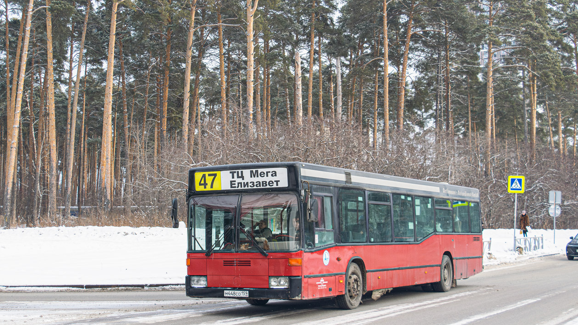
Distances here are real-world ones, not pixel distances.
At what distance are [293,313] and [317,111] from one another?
4647cm

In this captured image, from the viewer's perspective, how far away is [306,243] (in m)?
10.4

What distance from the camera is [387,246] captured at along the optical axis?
13056 mm

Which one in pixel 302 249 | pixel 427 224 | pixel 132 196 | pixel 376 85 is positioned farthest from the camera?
pixel 376 85

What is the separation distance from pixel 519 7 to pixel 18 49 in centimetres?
3310

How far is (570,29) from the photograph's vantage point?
167 ft

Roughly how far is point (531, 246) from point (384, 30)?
1541 cm

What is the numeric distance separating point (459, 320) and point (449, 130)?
34055 mm

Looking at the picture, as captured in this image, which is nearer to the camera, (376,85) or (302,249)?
(302,249)

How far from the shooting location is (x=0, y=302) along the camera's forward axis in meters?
13.1

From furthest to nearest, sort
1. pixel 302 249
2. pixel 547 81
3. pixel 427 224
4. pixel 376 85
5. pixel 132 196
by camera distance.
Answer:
pixel 376 85 > pixel 547 81 > pixel 132 196 > pixel 427 224 > pixel 302 249

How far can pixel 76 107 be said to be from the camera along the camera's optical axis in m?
41.9

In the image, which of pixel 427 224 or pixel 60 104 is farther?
pixel 60 104

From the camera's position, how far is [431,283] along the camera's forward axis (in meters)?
15.9

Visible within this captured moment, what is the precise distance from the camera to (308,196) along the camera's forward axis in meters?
10.3

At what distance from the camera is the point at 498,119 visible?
67.0 m

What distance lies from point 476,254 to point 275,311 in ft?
28.5

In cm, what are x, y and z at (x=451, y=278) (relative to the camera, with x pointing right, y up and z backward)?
(452, -322, -1622)

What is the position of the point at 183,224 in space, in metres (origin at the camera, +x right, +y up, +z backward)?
(-4.52, -2.67, -25.06)

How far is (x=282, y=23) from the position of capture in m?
38.1

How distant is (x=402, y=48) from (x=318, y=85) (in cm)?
1291

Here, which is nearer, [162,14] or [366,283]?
[366,283]

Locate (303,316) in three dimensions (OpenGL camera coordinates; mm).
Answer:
(263, -2863, -10821)
